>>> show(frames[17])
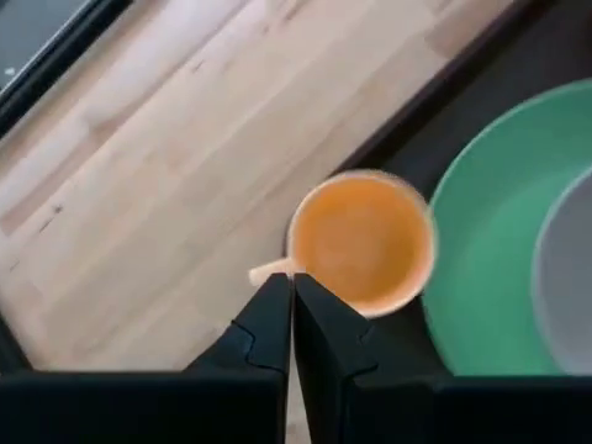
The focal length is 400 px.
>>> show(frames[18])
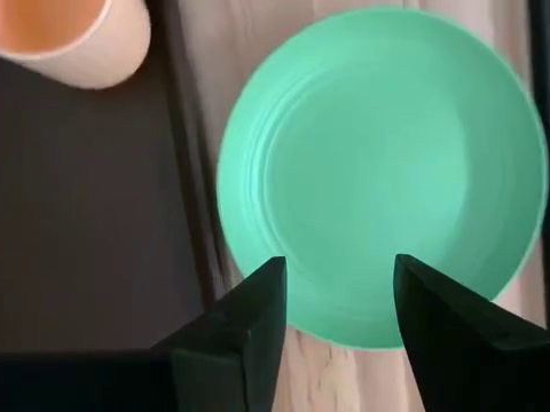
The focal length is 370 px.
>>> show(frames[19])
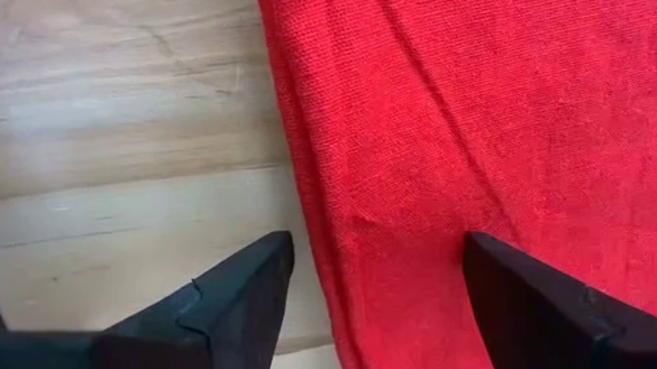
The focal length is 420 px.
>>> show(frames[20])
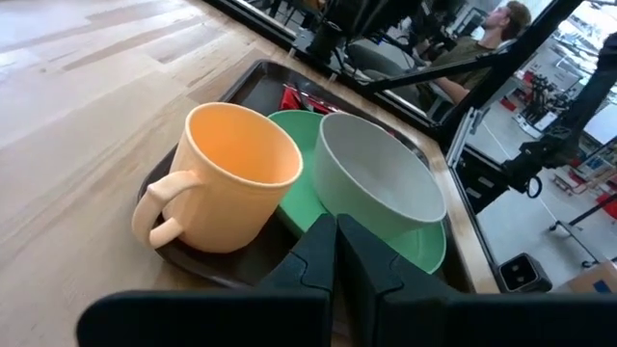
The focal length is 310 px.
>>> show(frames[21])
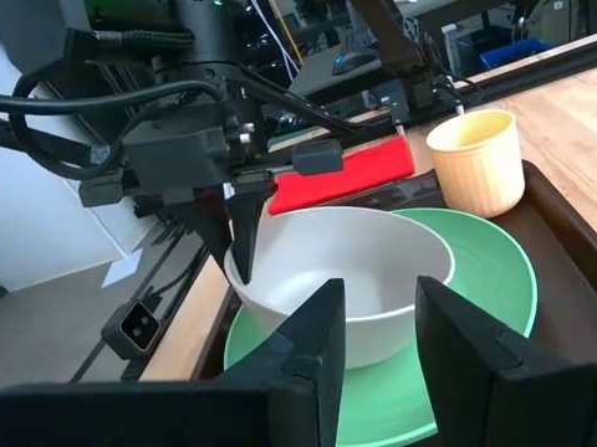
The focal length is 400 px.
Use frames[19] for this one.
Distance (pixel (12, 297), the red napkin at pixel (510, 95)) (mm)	135
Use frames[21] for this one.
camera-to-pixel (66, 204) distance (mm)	3165
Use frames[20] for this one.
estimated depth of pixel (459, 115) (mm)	741
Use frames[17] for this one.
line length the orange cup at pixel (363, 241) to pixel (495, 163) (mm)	123
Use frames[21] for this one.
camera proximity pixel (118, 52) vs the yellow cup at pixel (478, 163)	pixel (118, 52)
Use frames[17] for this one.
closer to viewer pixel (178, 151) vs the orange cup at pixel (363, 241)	orange cup at pixel (363, 241)
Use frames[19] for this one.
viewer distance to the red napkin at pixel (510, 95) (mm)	104
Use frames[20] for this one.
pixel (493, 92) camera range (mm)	694
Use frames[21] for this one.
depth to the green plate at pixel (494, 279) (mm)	305
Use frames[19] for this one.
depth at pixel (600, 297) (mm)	69
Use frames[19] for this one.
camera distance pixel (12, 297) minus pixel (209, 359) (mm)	46
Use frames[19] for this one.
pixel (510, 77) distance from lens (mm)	103
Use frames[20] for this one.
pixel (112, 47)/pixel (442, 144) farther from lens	pixel (442, 144)
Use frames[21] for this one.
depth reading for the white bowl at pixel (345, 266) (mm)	380
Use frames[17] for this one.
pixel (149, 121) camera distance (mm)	374
